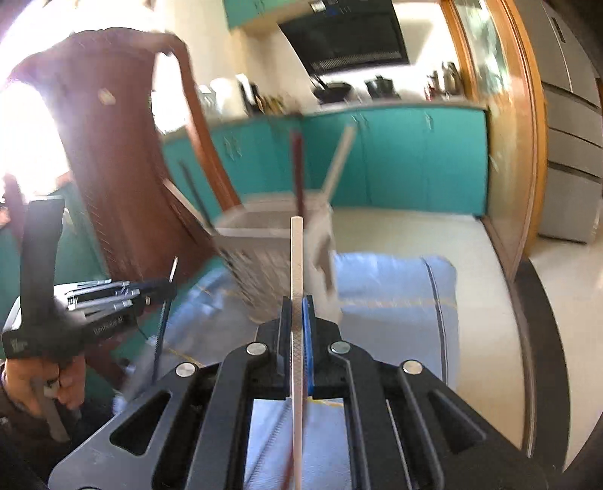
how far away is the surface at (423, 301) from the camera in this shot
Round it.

Approx. 29 cm.

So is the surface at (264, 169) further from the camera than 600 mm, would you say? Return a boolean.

True

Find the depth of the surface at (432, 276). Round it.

Approx. 32 cm.

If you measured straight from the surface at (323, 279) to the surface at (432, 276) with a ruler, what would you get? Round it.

Approx. 20 cm.

